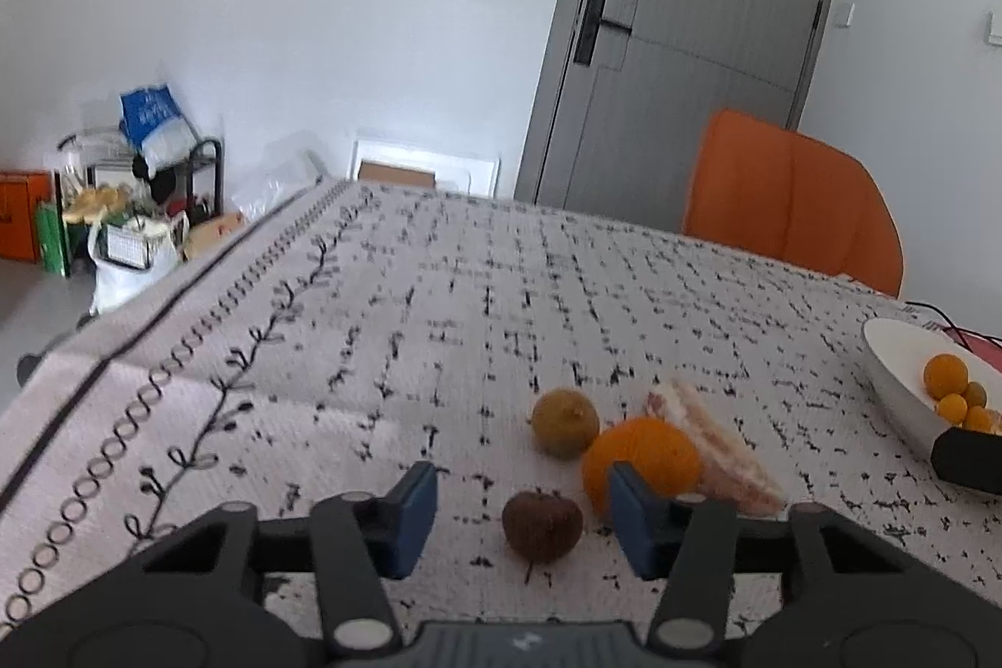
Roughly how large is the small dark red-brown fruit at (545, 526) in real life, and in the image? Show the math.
Actual span ~ 2.6 cm
Endpoints: (503, 532), (583, 521)
Apparent span = sqrt((583 - 503)**2 + (532 - 521)**2) = 81 px
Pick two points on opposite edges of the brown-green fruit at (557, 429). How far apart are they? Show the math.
Actual span ~ 2.9 cm
Endpoints: (538, 449), (589, 398)
Apparent span = sqrt((589 - 538)**2 + (449 - 398)**2) = 72 px
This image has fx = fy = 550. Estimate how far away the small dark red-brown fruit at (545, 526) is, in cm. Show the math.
Depth = focal length * actual span / apparent span = 550 * 2.6 / 81 = 17.7 cm
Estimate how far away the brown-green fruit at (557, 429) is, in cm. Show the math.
Depth = focal length * actual span / apparent span = 550 * 2.9 / 72 = 22.2 cm
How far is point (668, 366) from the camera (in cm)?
29.5
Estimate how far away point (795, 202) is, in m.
0.828
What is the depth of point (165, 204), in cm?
150.2
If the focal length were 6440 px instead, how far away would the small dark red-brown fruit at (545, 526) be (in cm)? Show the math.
Depth = focal length * actual span / apparent span = 6440 * 2.6 / 81 = 206.7 cm
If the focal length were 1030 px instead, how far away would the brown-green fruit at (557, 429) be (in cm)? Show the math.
Depth = focal length * actual span / apparent span = 1030 * 2.9 / 72 = 41.5 cm
